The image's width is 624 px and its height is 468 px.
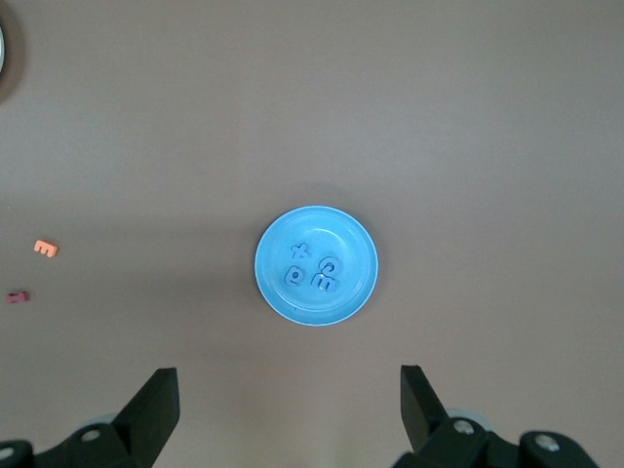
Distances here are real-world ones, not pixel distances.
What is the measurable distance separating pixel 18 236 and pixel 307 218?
0.492 metres

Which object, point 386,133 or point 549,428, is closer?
point 386,133

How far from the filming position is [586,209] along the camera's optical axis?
23.89 inches

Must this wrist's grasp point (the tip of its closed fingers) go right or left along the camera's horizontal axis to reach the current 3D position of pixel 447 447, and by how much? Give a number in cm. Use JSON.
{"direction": "right", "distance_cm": 4.5}

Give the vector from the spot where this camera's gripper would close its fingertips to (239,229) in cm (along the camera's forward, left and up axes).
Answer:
(46.1, 11.3, 7.0)

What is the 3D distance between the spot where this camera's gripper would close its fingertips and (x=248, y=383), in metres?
0.545

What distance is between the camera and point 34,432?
0.681 m

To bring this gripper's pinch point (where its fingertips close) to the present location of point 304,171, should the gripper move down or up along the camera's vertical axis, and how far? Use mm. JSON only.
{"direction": "up", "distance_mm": 164}

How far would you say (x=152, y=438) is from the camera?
124 millimetres

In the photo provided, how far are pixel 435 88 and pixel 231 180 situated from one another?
35.4 cm

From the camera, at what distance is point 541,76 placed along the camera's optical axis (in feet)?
1.905

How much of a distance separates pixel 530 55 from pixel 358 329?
513 mm

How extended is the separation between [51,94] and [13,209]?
20.3 centimetres

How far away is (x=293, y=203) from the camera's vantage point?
0.617 metres

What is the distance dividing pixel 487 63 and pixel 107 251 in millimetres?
685

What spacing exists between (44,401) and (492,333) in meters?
0.800

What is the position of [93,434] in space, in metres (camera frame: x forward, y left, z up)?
(0.103, 0.061, -0.055)

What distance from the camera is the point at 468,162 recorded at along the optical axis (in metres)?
0.602

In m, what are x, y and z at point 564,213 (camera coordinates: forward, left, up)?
(0.609, -0.406, 0.037)

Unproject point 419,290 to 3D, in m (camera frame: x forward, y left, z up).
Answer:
(0.631, -0.177, -0.091)

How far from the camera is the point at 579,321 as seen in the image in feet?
2.074

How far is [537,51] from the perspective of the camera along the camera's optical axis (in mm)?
576

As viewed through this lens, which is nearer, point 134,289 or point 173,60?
point 173,60

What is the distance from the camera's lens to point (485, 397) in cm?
65.3
